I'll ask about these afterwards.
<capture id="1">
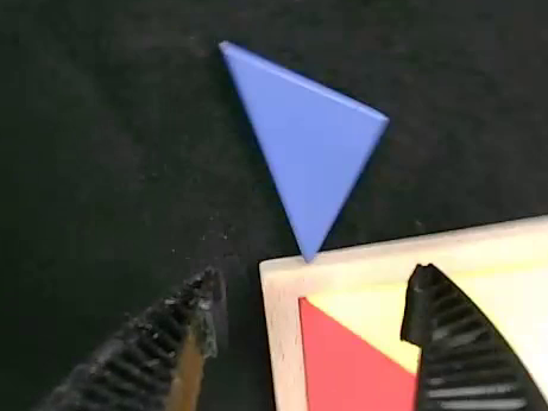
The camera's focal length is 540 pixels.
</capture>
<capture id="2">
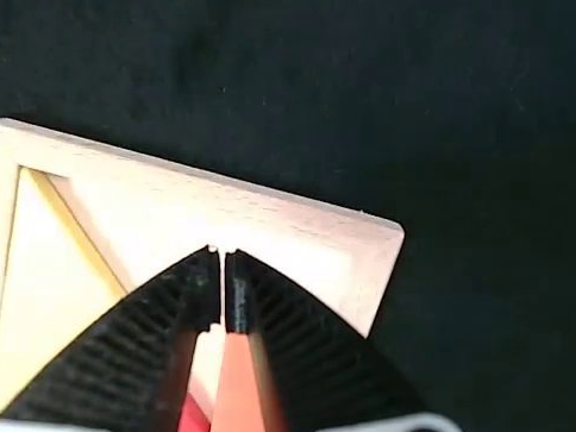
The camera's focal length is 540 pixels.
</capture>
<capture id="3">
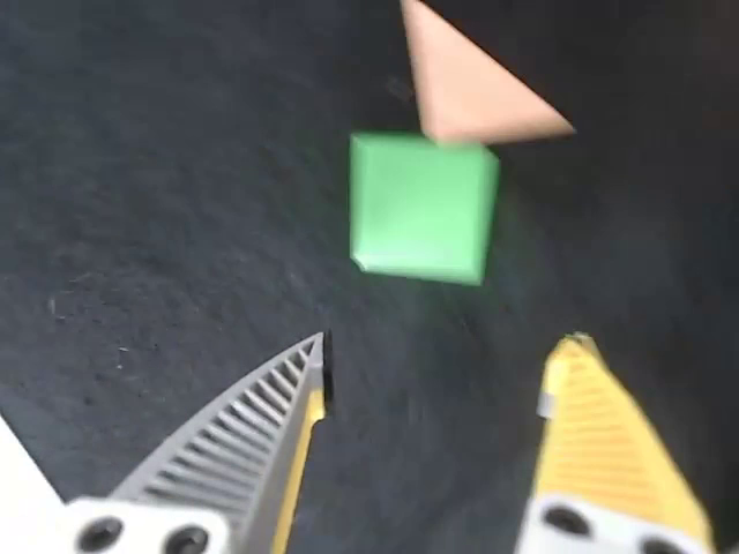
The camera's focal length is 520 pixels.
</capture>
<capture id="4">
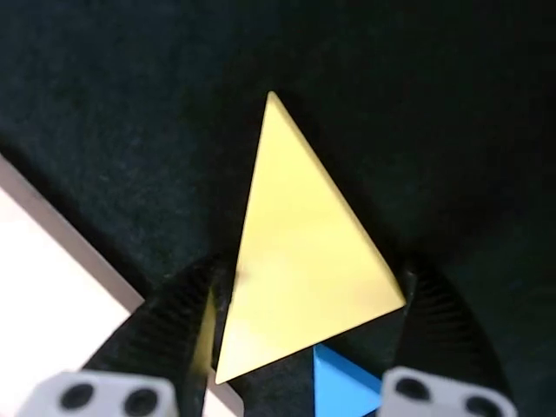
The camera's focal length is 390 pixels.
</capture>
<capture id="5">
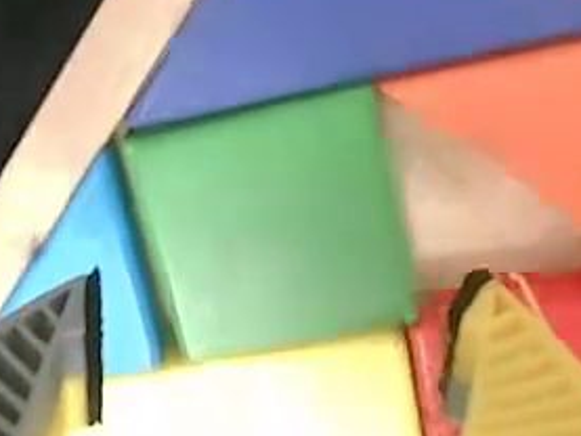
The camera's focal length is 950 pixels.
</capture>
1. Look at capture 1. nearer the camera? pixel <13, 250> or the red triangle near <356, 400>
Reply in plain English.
Pixel <13, 250> is the nearer one.
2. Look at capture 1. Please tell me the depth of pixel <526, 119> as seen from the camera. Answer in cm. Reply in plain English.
About 16.7 centimetres.
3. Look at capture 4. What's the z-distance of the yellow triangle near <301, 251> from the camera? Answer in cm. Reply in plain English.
It's about 11.4 centimetres away.
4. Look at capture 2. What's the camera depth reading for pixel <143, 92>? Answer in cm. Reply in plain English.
Around 15.6 centimetres.
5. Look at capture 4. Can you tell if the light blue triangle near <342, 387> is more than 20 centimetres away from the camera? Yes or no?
no
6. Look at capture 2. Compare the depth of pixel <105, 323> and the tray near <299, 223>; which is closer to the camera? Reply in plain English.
Pixel <105, 323> is nearer the lens.
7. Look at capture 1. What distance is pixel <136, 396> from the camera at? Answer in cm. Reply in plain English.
The camera is 9.0 centimetres from pixel <136, 396>.
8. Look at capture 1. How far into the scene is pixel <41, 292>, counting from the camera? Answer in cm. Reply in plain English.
It's roughly 16.8 centimetres from the lens.
